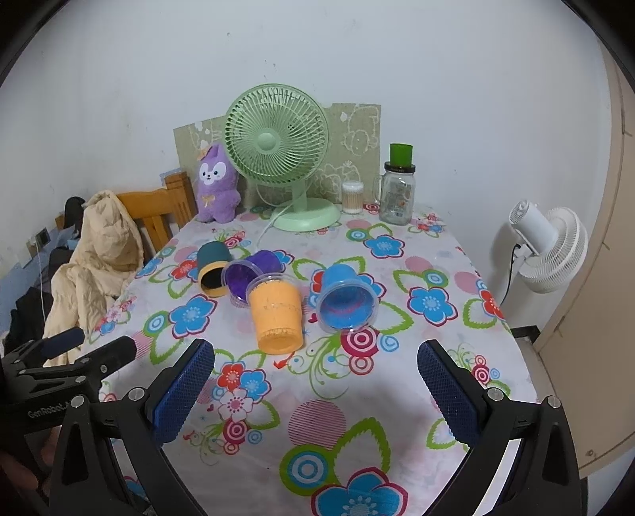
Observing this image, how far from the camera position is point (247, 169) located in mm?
465

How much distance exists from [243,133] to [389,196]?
0.338 metres

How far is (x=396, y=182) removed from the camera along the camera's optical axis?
49.3 cm

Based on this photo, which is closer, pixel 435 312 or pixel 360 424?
pixel 360 424

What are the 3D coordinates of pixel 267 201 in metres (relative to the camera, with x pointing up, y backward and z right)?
(0.206, -0.691, -0.141)

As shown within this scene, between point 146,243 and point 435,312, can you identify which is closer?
point 435,312

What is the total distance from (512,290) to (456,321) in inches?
26.45

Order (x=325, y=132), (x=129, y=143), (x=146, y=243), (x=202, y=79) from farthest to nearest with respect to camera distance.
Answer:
(x=146, y=243) → (x=129, y=143) → (x=202, y=79) → (x=325, y=132)

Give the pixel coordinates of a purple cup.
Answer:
(250,274)

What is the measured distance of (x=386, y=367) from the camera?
0.262 metres

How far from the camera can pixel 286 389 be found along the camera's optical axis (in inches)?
9.76

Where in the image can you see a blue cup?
(345, 298)

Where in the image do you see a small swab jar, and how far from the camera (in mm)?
[352,197], 584 mm

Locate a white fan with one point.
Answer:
(550, 246)

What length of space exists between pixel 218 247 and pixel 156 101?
588 mm

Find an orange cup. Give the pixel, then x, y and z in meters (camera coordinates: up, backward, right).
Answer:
(276, 314), at (-0.048, -0.269, -0.044)

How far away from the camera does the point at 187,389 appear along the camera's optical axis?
0.079 metres

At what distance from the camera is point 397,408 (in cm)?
21.8

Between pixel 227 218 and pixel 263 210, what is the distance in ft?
0.344

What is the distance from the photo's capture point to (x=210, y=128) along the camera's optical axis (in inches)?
22.18

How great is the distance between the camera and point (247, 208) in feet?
2.253

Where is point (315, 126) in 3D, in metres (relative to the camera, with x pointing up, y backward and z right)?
(0.260, -0.381, 0.000)
